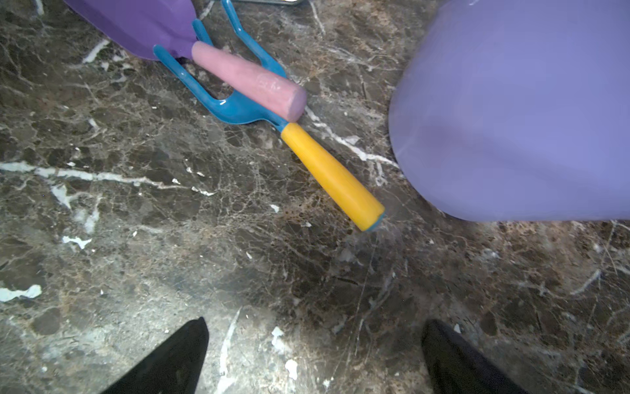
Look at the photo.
Which way is the yellow handle at <355, 200> from the gripper, left or right?
A. right
B. left
A

What's the planar correction from the current tool axis to the purple scoop at <141, 23>?
A. right 146 mm and down 131 mm
B. left 146 mm and down 131 mm
C. left 146 mm and up 131 mm
D. right 146 mm and up 131 mm
C

You're trying to reach the pink handle at <270, 89>. Move left or right?
A. left
B. right
A

Tell me how much farther the gripper must advance to line up with the yellow handle at <355, 200>.
A. 49 mm
B. 161 mm
C. 88 mm
C

